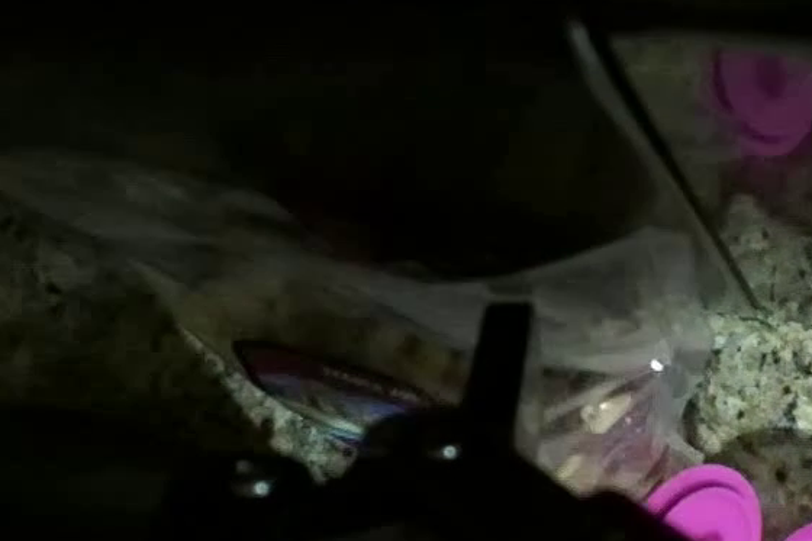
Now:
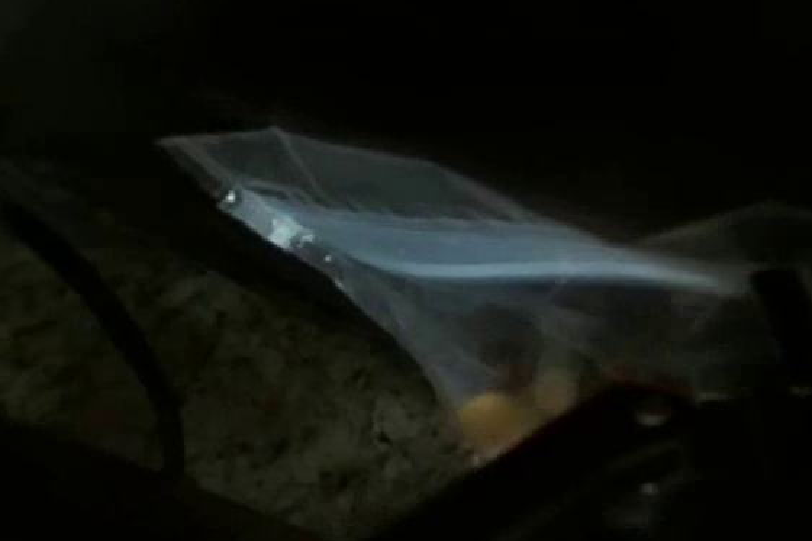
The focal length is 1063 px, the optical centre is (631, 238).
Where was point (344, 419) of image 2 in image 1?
[0, 274]
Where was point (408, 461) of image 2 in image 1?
[87, 309]
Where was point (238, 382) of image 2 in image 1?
out of view
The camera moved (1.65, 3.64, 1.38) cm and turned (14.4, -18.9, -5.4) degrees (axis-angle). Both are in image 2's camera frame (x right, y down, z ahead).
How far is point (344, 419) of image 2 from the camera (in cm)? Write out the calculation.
In image 1: (0, 274)
Lens distortion: small
Corrected for the turn = (0, 274) rotated by (-14.4, 18.9, 5.4) degrees = (385, 490)
Shift in y = 490 - 419 = 71 px
Pixels from centre = 490 - 238 = 252 px
Depth = (focal length * move down - pixels from centre * move ahead) / shift = (1063 * 3.64 - 252 * 1.38) / 71 = (3869.32 - 347.76) / 71 = 3521.56 / 71 = 49.6 cm
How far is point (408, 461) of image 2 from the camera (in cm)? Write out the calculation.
In image 1: (87, 309)
Lens distortion: small
Corrected for the turn = (87, 309) rotated by (-14.4, 18.9, 5.4) degrees = (450, 534)
Shift in y = 534 - 461 = 73 px
Pixels from centre = 534 - 238 = 296 px
Depth = (focal length * move down - pixels from centre * move ahead) / shift = (1063 * 3.64 - 296 * 1.38) / 73 = (3869.32 - 408.48) / 73 = 3460.84 / 73 = 47.4 cm
